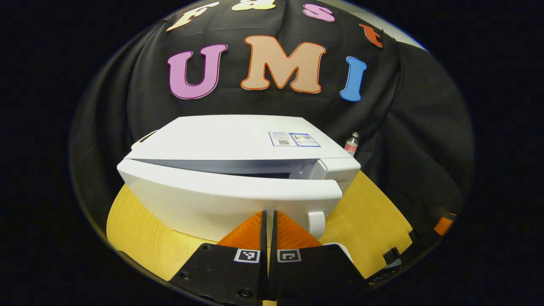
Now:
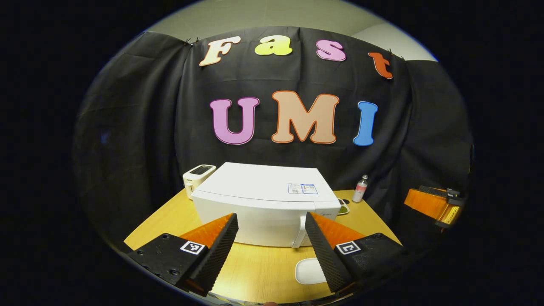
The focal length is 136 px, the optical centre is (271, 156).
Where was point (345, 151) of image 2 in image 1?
[330, 105]
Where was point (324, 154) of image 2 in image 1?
[305, 107]
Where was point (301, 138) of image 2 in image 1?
[279, 85]
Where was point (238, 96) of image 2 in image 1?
[202, 46]
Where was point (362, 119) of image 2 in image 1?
[350, 73]
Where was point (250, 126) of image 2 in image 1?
[214, 74]
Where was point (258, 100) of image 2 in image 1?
[226, 45]
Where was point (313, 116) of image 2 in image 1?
[295, 62]
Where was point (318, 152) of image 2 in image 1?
[298, 104]
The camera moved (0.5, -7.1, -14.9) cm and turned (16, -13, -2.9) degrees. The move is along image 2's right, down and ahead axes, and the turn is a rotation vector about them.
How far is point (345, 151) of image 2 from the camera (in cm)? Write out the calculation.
In image 1: (330, 105)
Lens distortion: too large to triangulate
Depth ≈ 69.3 cm
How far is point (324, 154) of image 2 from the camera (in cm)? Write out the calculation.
In image 1: (305, 107)
Lens distortion: too large to triangulate
Depth ≈ 70.7 cm
